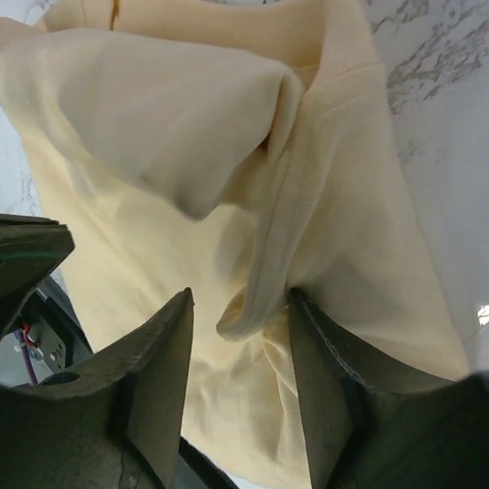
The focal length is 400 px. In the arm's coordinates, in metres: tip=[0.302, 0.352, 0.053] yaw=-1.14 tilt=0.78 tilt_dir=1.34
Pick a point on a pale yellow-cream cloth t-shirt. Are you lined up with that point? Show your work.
Pale yellow-cream cloth t-shirt: at (208, 142)
Going straight down, the gripper lands at: (240, 301)
Gap right in the picture ≈ 0.010 m, ignoring height (the point only appears left of the landing spot because of the viewpoint)
Gap up in the picture ≈ 0.063 m
Picture right, in the arm's axes = (cos(yaw), sin(yaw)) = (cos(-1.14), sin(-1.14)) = (0.418, -0.909)
Picture up, in the arm's axes = (-sin(yaw), cos(yaw)) = (0.909, 0.418)
Move = gap right * picture right + gap up * picture up = 0.010 * (0.418, -0.909) + 0.063 * (0.909, 0.418) = (0.061, 0.017) m
New position = tip + move = (0.302, 0.352) + (0.061, 0.017) = (0.363, 0.369) m
Length of the move = sqrt(0.061^2 + 0.017^2) = 0.063 m
Lined up (within 0.02 m)? 0.063 >= 0.02, so no
